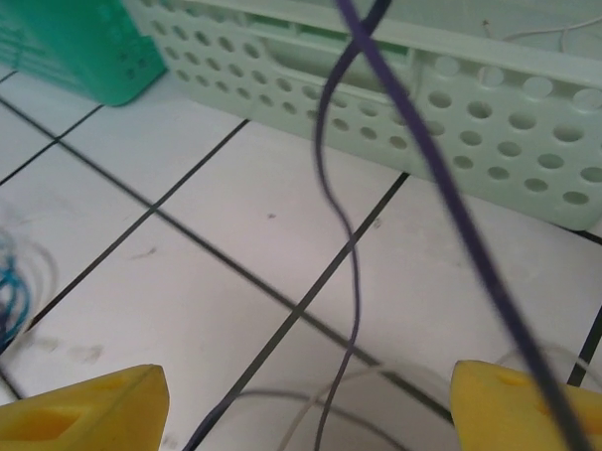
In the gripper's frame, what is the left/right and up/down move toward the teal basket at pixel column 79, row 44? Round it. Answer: 12 cm left and 7 cm up.
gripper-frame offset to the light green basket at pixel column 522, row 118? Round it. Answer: 7 cm right, 5 cm up and 7 cm forward.
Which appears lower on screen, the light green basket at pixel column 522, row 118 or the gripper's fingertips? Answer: The gripper's fingertips.
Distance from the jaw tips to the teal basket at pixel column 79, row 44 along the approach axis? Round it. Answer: Around 16 cm.
